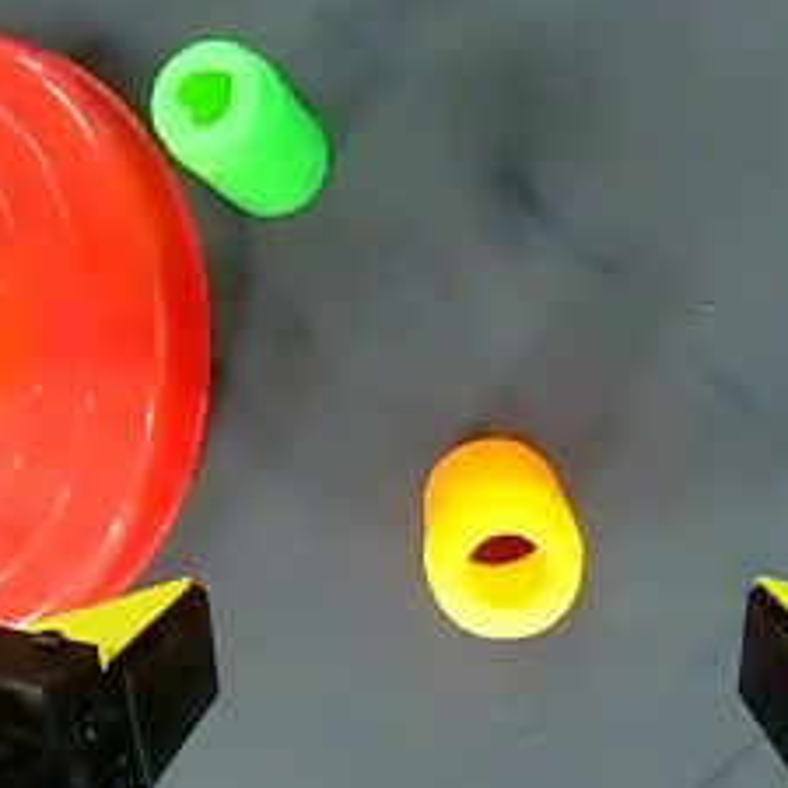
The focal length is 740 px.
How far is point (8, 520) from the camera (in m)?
0.146
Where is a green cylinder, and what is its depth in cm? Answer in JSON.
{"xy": [232, 120], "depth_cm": 12.2}
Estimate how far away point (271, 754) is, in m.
0.171
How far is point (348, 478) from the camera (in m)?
0.172
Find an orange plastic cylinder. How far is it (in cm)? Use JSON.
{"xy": [502, 548], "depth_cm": 12.8}
